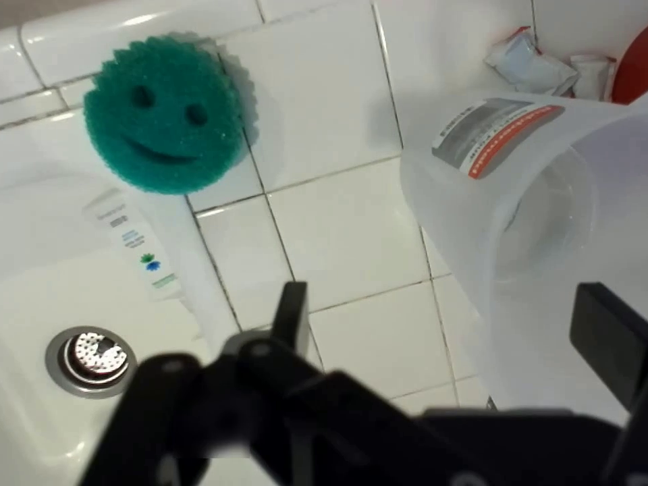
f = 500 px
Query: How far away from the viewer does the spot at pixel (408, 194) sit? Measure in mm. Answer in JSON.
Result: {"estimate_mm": 362}
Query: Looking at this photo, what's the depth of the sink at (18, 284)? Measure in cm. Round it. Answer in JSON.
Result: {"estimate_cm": 60}
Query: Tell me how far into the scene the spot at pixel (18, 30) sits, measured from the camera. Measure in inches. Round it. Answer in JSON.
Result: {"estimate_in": 13}
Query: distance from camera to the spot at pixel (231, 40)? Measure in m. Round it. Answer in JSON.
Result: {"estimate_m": 0.34}
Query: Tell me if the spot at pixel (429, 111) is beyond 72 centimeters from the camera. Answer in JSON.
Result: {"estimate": false}
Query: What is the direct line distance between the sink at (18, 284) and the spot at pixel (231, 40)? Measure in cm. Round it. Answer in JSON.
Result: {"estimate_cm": 44}
